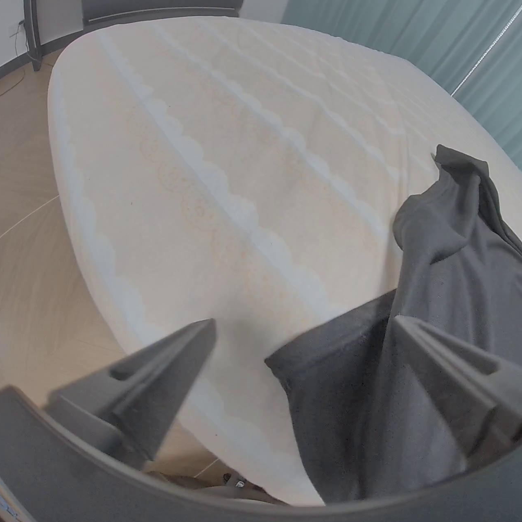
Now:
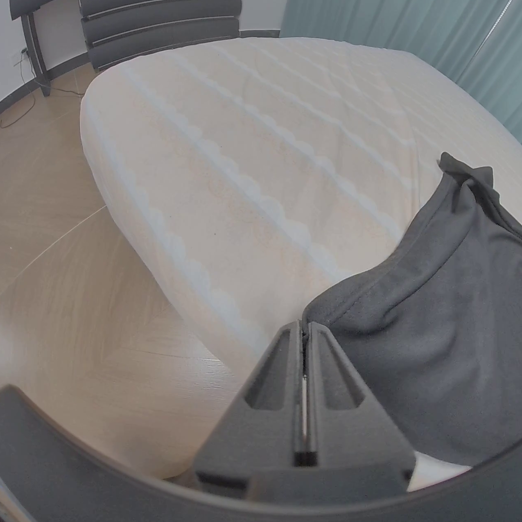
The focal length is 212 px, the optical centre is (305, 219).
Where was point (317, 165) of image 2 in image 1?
[283, 136]
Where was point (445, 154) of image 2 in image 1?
[440, 147]
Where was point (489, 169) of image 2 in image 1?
[485, 164]
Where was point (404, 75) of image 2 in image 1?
[398, 76]
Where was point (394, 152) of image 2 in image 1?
[380, 137]
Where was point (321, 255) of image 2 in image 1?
[269, 244]
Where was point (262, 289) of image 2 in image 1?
[177, 283]
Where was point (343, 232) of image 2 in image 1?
[305, 218]
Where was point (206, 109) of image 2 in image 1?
[167, 70]
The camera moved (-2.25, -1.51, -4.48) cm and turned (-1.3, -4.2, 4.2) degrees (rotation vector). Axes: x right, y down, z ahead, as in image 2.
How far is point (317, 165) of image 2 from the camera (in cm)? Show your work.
Match in image 1: (283, 136)
Lens distortion: small
With the camera's turn undone = (283, 136) rotated by (1.3, 4.2, -4.2) degrees = (292, 132)
Disparity in y = 132 - 165 = -33 px
Pixels from centre = 132 - 219 = -87 px
Depth = (focal length * move down - pixels from centre * move ahead) / disparity = (212 * (-1.51) - (-87) * (-4.48)) / (-33) = (-320.12 - 389.76) / (-33) = -709.88 / (-33) = 21.5 cm
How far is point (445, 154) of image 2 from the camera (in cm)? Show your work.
Match in image 1: (440, 147)
Lens distortion: too large to triangulate
Depth by eye ~ 27.6 cm
